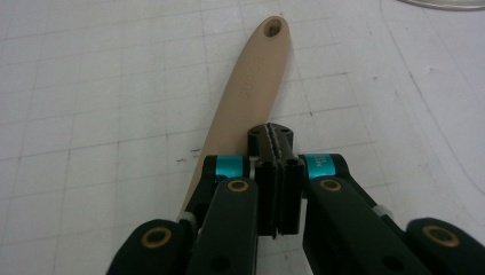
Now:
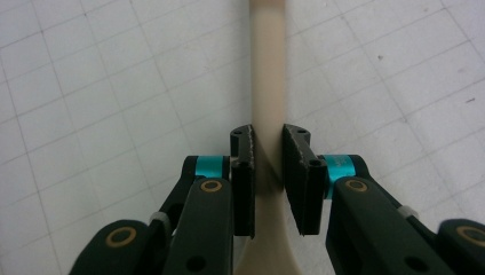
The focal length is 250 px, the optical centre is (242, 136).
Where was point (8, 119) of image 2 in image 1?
out of view
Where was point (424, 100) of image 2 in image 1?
out of view
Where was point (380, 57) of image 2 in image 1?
out of view
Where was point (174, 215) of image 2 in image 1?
on the gripper
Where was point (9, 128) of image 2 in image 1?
out of view
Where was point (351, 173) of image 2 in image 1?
on the gripper
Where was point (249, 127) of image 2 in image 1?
on the gripper
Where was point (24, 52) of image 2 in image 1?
out of view
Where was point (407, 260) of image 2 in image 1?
on the gripper
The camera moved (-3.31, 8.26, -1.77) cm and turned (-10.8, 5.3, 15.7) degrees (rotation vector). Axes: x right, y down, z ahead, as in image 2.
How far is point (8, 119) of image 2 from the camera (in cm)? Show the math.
Match in image 1: out of view, so can't triangulate
Depth by eye ≈ 12.0 cm
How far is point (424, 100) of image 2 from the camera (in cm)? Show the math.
Match in image 1: out of view, so can't triangulate
Depth by eye ≈ 11.4 cm
